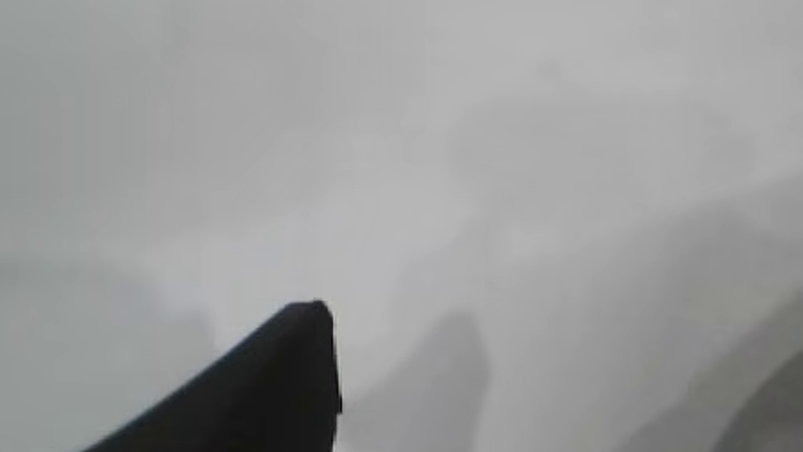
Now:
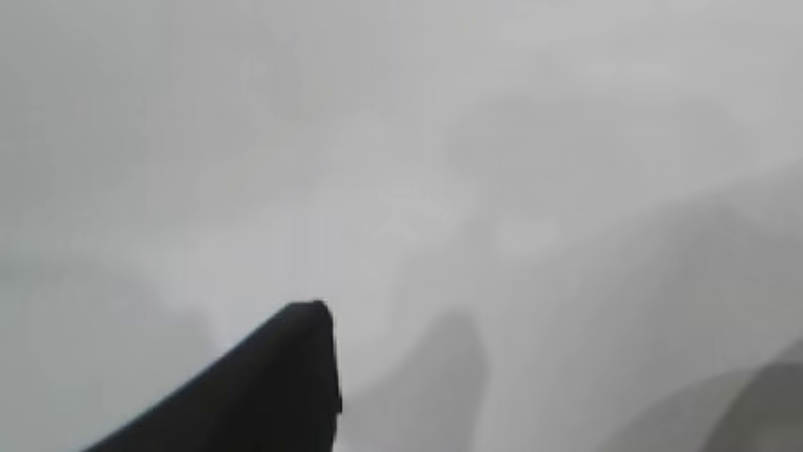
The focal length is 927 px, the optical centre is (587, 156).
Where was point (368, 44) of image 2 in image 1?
[371, 48]
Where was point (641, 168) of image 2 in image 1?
[645, 173]
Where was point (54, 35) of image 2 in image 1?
[59, 37]
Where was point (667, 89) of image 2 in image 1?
[670, 94]
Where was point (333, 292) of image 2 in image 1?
[335, 294]
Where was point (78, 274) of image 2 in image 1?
[79, 275]
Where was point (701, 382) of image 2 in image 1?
[705, 388]
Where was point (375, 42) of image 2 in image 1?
[378, 46]
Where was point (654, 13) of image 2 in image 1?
[657, 19]
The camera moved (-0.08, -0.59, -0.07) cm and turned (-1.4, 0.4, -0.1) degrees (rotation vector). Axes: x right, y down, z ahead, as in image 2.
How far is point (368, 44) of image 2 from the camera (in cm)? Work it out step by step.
Same point in image 1: (371, 48)
Lens distortion: small
Without the rotation = (371, 48) rotated by (1.4, -0.4, 0.1) degrees = (364, 24)
Shift in y = 24 - 44 = -20 px
Pixels from centre = 24 - 156 = -132 px
Depth = (focal length × move down - pixels from centre × move ahead) / shift = (927 × (-0.59) - (-132) × (-0.07)) / (-20) = (-546.93 - 9.24) / (-20) = -556.17 / (-20) = 27.8 cm
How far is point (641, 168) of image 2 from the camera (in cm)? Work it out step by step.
Same point in image 1: (645, 173)
Lens distortion: small
Without the rotation = (645, 173) rotated by (1.4, -0.4, 0.1) degrees = (638, 150)
Shift in y = 150 - 168 = -18 px
Pixels from centre = 150 - 156 = -6 px
Depth = (focal length × move down - pixels from centre × move ahead) / shift = (927 × (-0.59) - (-6) × (-0.07)) / (-18) = (-546.93 - 0.42) / (-18) = -547.35 / (-18) = 30.4 cm
